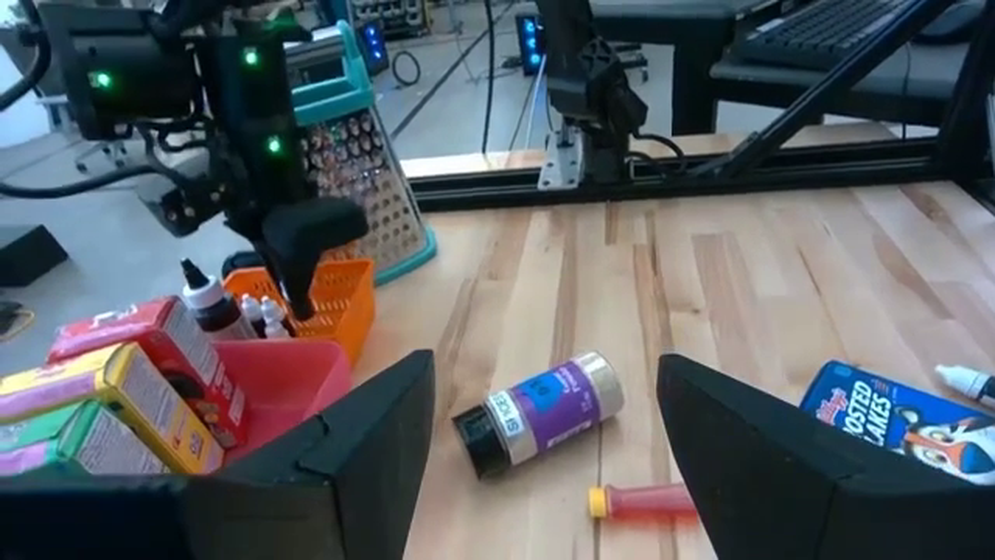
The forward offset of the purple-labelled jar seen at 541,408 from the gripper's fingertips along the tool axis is 7.1 inches.
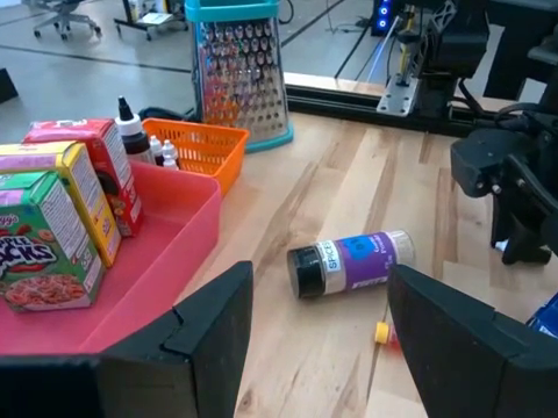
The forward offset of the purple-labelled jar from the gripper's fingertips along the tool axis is 7.8 inches.
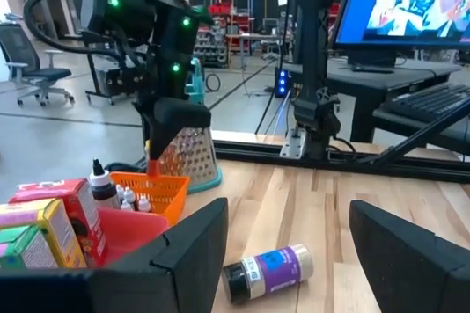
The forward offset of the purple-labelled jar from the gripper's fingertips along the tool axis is 7.1 inches.
